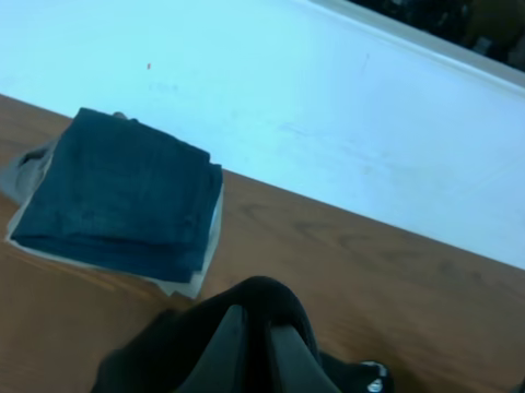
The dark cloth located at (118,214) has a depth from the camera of 494 mm.
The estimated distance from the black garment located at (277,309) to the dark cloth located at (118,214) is 450 mm.
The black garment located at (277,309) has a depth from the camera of 89 mm.
